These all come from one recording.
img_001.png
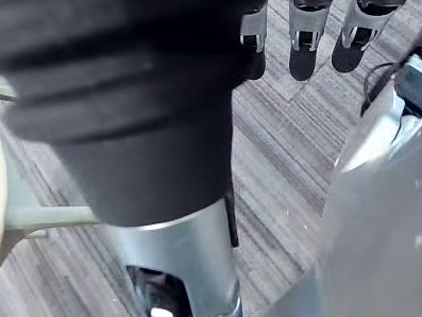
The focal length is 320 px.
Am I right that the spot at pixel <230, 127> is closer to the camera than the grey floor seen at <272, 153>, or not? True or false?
True

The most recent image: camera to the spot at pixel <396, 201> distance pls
113 millimeters

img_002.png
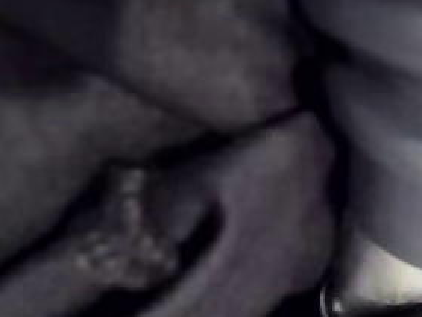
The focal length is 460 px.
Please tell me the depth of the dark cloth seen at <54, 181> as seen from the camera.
59 millimeters

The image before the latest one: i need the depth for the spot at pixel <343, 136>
577 millimeters

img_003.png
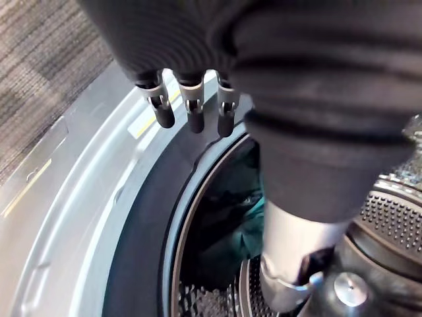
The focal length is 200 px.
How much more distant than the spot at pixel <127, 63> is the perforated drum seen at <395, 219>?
411 millimeters

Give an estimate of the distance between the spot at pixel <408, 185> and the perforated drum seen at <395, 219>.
86 millimeters

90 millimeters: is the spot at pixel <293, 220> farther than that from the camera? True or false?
False

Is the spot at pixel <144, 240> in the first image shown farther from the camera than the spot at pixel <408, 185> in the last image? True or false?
False

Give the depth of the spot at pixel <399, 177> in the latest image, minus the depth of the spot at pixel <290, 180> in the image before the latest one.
424 millimeters

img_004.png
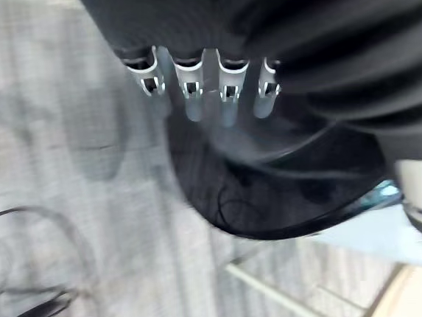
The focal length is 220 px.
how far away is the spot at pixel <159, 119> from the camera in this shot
622 millimeters

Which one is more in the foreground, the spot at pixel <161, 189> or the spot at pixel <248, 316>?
The spot at pixel <161, 189>

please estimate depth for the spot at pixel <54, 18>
522 millimeters

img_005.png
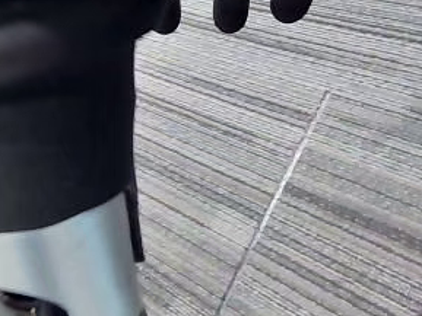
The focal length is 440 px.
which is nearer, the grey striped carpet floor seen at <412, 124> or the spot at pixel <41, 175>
The spot at pixel <41, 175>

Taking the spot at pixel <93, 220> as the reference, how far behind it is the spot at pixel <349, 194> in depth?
396 millimeters

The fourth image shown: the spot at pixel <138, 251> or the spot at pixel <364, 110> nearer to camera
The spot at pixel <364, 110>

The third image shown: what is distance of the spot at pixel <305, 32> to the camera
38 millimeters

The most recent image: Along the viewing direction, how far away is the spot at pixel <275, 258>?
471 millimeters

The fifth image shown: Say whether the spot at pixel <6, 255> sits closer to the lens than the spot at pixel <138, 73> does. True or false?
True

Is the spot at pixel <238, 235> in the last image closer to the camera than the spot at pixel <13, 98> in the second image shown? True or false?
False

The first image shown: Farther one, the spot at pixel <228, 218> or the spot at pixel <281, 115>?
The spot at pixel <281, 115>

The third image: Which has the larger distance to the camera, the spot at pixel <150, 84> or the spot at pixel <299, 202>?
The spot at pixel <150, 84>

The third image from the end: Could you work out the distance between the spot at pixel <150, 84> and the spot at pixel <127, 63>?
48 millimeters

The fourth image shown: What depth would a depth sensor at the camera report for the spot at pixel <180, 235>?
618 millimeters

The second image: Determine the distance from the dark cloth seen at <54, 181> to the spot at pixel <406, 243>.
46 millimeters

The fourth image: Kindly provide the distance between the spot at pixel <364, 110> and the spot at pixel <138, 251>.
595 millimeters

